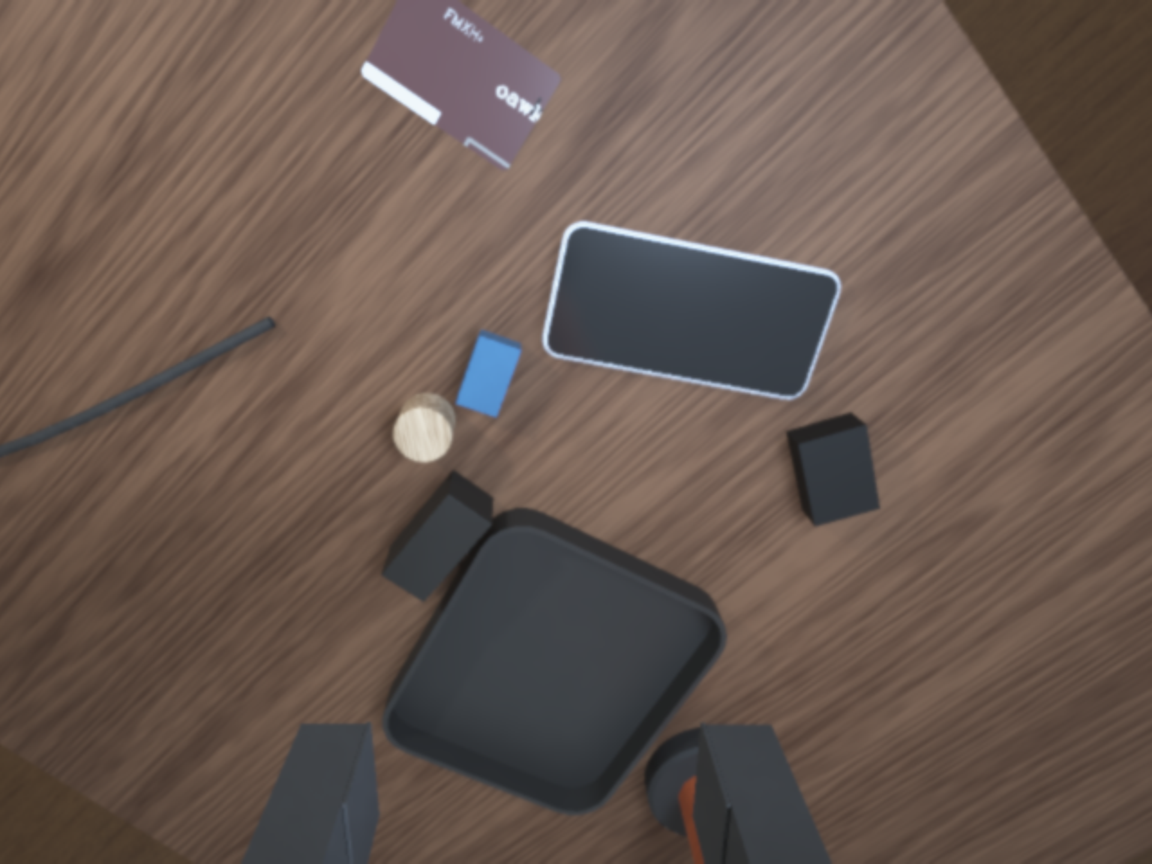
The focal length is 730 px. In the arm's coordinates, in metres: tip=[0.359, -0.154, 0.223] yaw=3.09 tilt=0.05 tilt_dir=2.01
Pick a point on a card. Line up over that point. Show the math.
Card: at (461, 76)
Going straight down, the gripper lands at: (522, 353)
Error right in the image ≈ -0.029 m
Error up in the image ≈ 0.144 m
Image right, in the arm's axes = (cos(yaw), sin(yaw)) = (cos(3.09), sin(3.09)) = (-0.999, 0.052)
Image up, in the arm's axes = (-sin(yaw), cos(yaw)) = (-0.052, -0.999)
Move = error right · image right + error up · image up = -0.029 · (-0.999, 0.052) + 0.144 · (-0.052, -0.999) = (0.021, -0.145) m
Goal = tip + move = (0.359, -0.154) + (0.021, -0.145) = (0.380, -0.299) m
Distance to move = √(0.021² + (-0.145)²) = 0.147 m
Already lined up (within 0.02 m)? 0.147 ≥ 0.02, so no
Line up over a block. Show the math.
Block: at (488, 373)
Going straight down, the gripper lands at: (522, 353)
Error right in the image ≈ -0.019 m
Error up in the image ≈ -0.007 m
Image right, in the arm's axes = (cos(yaw), sin(yaw)) = (cos(3.09), sin(3.09)) = (-0.999, 0.052)
Image up, in the arm's axes = (-sin(yaw), cos(yaw)) = (-0.052, -0.999)
Move = error right · image right + error up · image up = -0.019 · (-0.999, 0.052) + (-0.007) · (-0.052, -0.999) = (0.019, 0.006) m
Goal = tip + move = (0.359, -0.154) + (0.019, 0.006) = (0.378, -0.148) m
Distance to move = √(0.019² + 0.006²) = 0.01992 m
Already lined up (within 0.02 m)? 0.01992 < 0.02, so yes
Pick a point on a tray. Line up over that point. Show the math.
Tray: at (551, 665)
Going straight down, the gripper lands at: (522, 353)
Error right in the image ≈ 0.018 m
Error up in the image ≈ -0.217 m
Image right, in the arm's axes = (cos(yaw), sin(yaw)) = (cos(3.09), sin(3.09)) = (-0.999, 0.052)
Image up, in the arm's axes = (-sin(yaw), cos(yaw)) = (-0.052, -0.999)
Move = error right · image right + error up · image up = 0.018 · (-0.999, 0.052) + (-0.217) · (-0.052, -0.999) = (-0.007, 0.218) m
Goal = tip + move = (0.359, -0.154) + (-0.007, 0.218) = (0.352, 0.064) m
Distance to move = √((-0.007)² + 0.218²) = 0.218 m
Already lined up (within 0.02 m)? 0.218 ≥ 0.02, so no
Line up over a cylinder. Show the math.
Cylinder: at (425, 427)
Going straight down, the gripper lands at: (522, 353)
Error right in the image ≈ -0.054 m
Error up in the image ≈ -0.035 m
Image right, in the arm's axes = (cos(yaw), sin(yaw)) = (cos(3.09), sin(3.09)) = (-0.999, 0.052)
Image up, in the arm's axes = (-sin(yaw), cos(yaw)) = (-0.052, -0.999)
Move = error right · image right + error up · image up = -0.054 · (-0.999, 0.052) + (-0.035) · (-0.052, -0.999) = (0.056, 0.032) m
Goal = tip + move = (0.359, -0.154) + (0.056, 0.032) = (0.415, -0.122) m
Distance to move = √(0.056² + 0.032²) = 0.064 m
Already lined up (within 0.02 m)? 0.064 ≥ 0.02, so no
